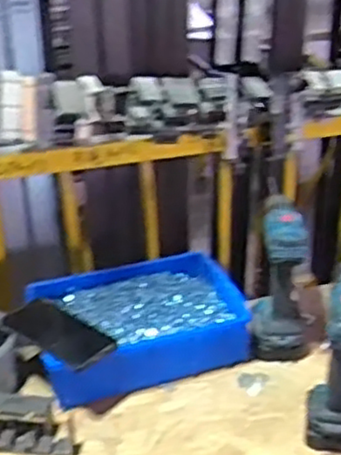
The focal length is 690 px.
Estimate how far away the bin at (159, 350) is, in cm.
103.5
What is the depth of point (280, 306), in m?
0.99
